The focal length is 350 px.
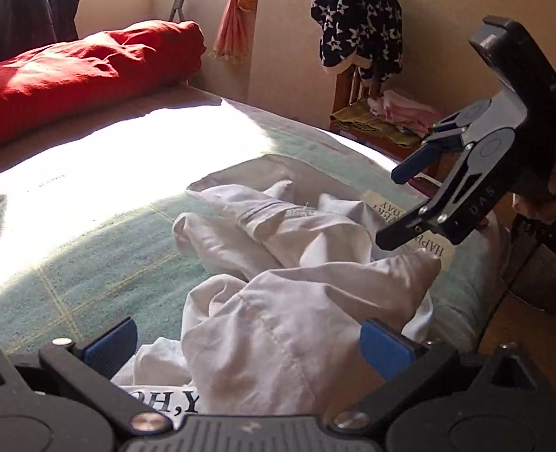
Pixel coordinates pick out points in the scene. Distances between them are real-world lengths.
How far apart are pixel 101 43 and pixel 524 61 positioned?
914 millimetres

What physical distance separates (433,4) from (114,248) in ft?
5.091

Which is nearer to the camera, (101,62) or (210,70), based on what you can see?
(101,62)

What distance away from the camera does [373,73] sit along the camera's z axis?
1.264 meters

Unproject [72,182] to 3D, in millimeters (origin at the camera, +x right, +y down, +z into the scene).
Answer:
(-298, -66, 439)

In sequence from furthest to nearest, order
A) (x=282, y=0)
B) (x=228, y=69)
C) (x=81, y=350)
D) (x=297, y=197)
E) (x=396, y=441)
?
(x=228, y=69), (x=282, y=0), (x=297, y=197), (x=81, y=350), (x=396, y=441)

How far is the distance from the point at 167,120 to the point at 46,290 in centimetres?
48.3

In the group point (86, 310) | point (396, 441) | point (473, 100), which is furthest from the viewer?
point (473, 100)

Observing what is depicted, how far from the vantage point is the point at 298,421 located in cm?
6.0

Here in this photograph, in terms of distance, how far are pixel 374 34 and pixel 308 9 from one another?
2.048 feet

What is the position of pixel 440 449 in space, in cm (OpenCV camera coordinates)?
(3.0, 4.0, 4.8)

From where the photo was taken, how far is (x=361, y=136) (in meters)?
1.142

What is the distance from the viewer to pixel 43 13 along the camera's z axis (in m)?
0.984

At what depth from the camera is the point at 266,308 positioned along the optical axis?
178 mm

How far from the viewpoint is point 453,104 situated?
51.86 inches

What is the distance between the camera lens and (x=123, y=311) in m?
0.278

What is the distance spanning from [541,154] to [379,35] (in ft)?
3.776

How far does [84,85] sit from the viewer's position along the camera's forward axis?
2.041 ft

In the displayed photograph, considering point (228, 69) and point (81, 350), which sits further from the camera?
point (228, 69)

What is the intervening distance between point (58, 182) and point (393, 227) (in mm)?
456

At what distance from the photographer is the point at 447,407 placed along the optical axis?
60mm

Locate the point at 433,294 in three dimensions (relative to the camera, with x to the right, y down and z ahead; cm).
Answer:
(18.2, 7.7, 36.7)
